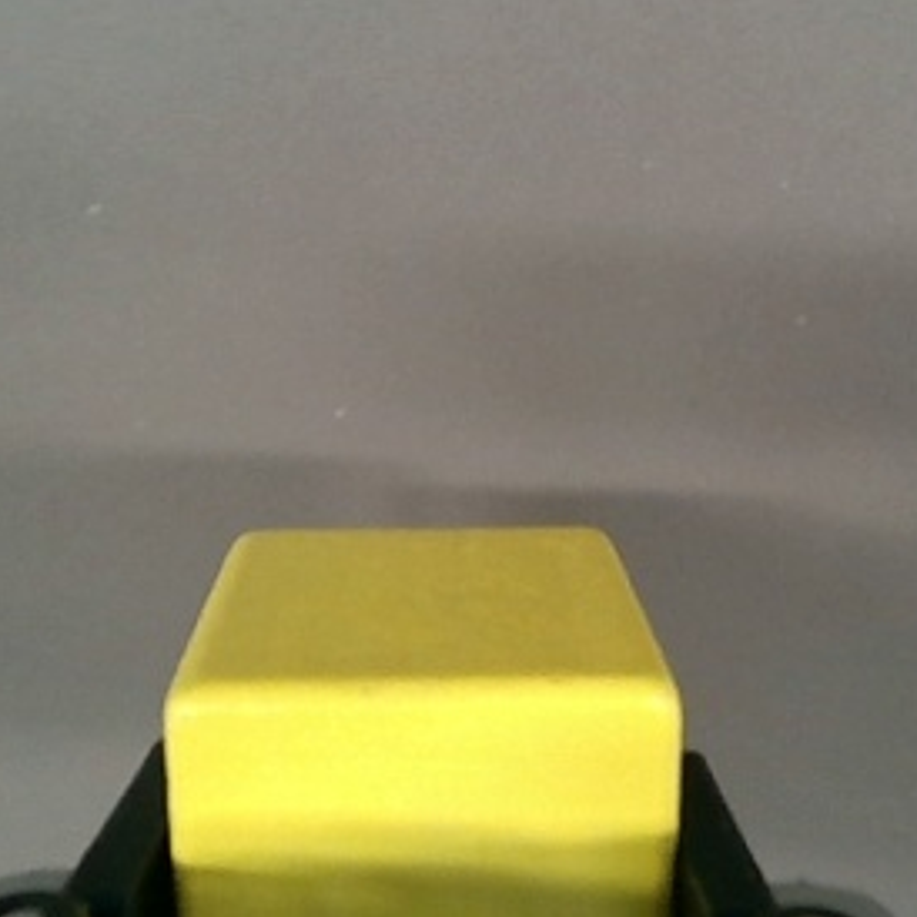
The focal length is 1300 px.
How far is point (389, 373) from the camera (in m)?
0.21
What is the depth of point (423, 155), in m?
0.20
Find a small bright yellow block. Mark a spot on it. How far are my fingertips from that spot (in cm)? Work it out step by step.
Where the fingertips would meet: pixel (442, 818), depth ~ 16.4 cm
Small bright yellow block: pixel (426, 724), depth ~ 12.7 cm
Forward = object depth - fingertip depth = 12.7 - 16.4 = -3.7 cm
Right of the fingertips ~ 0.1 cm
Down from the fingertips ~ -2.3 cm
Total distance = sqrt(forward**2 + right**2 + down**2) = sqrt((-3.7)**2 + 0.1**2 + (-2.3)**2) = 4.4 cm
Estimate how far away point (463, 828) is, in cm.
12.9
